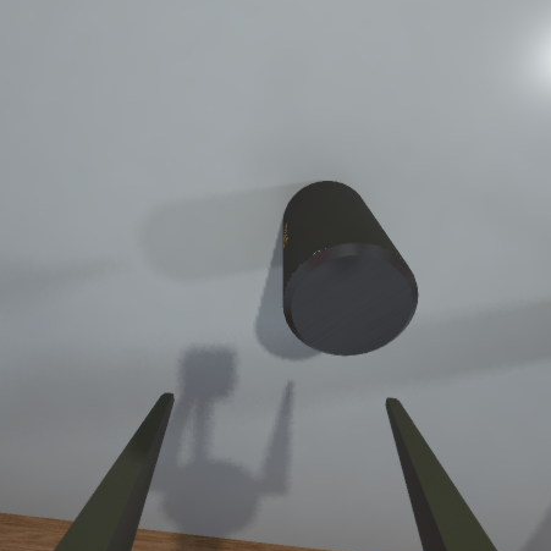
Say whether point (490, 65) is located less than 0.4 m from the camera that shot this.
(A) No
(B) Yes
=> B
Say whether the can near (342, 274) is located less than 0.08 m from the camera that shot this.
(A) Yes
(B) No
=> B
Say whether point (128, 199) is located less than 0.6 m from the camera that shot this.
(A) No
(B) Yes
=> B
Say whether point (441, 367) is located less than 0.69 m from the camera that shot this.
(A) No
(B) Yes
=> B
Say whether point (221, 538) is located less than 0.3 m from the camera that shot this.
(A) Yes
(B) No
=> B
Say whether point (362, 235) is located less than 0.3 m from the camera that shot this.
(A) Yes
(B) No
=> A
